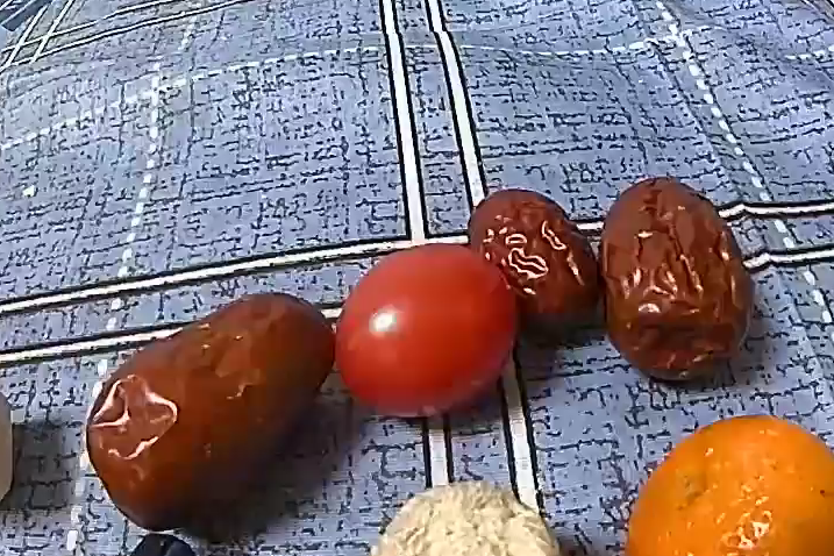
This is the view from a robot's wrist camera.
If the cherry tomato at [425, 330] stays put and the big tangerine at [742, 530] is nudged so they touch, which way is the big tangerine at [742, 530] nudged, left or right, as the camera sees it? Left
To look directly at the long red date, should a person facing the camera head-on turn left or right? Right
Which half of the frame is the better place to drop a tool that must not touch the long red date, right or left? Right
Rotate this image 180 degrees: would the long red date then appear lower than the big tangerine at [742, 530]? Yes
